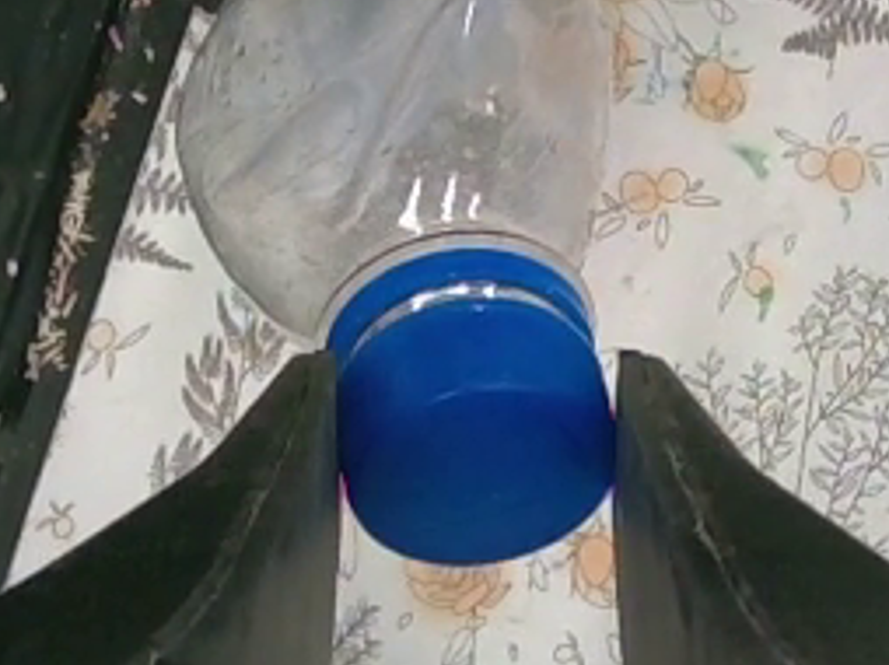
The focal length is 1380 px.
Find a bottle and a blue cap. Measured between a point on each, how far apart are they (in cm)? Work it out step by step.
Bottle: pixel (393, 106), depth ≈ 16.8 cm
Blue cap: pixel (477, 421), depth ≈ 13.7 cm
Offset across the image ≈ 3.5 cm
Depth offset = 16.8 - 13.7 = 3.1 cm
Distance = sqrt(offset across the image^2 + depth offset^2) = sqrt(3.5^2 + 3.1^2) = 4.7 cm
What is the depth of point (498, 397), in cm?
13.6
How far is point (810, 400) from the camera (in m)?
0.38
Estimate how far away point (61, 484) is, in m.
0.37
